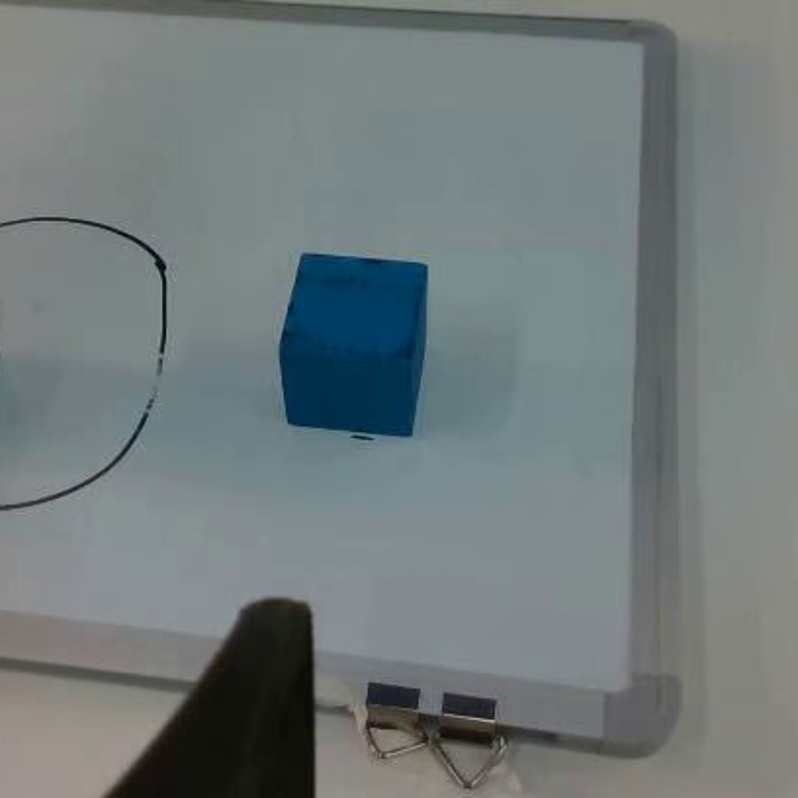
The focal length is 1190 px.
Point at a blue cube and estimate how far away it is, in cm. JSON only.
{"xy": [354, 329], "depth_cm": 43.9}
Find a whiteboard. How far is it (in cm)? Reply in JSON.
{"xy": [472, 147], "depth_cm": 57.9}
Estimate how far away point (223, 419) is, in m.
0.480
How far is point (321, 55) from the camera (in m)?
0.631
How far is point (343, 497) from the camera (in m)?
0.453
